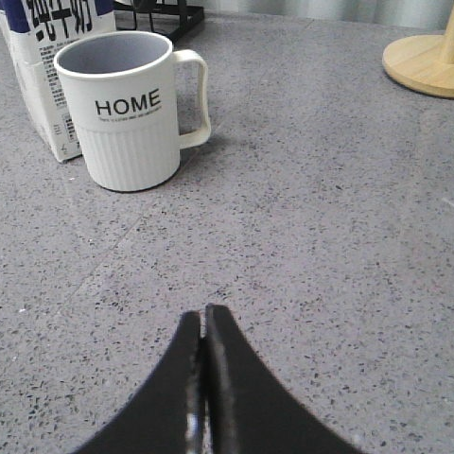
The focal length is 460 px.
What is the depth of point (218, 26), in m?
0.64
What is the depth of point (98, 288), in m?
0.28
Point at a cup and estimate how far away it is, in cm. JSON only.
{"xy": [117, 76], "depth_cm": 28.0}
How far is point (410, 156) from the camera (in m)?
0.37
